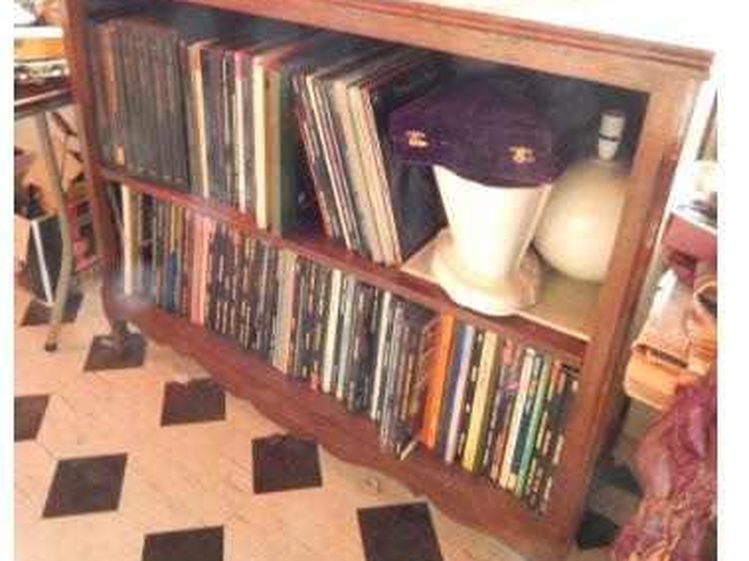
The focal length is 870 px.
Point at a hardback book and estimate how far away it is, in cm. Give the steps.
Pixel: (360, 143)
Endpoints: (360, 56), (374, 259)
Apparent size = sqrt((374 - 360)^2 + (259 - 56)^2) = 203 px
Physical size: about 30.9 cm
Distance = focal length * physical size / apparent size = 870 * 30.9 / 203 = 132.4 cm
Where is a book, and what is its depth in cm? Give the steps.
Pixel: (386, 166)
Endpoints: (392, 66), (408, 255)
Apparent size = sqrt((408 - 392)^2 + (255 - 66)^2) = 190 px
Physical size: about 29.1 cm
Distance = focal length * physical size / apparent size = 870 * 29.1 / 190 = 133.2 cm
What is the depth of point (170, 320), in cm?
174.3
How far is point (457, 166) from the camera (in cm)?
119.2
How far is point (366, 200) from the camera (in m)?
1.342
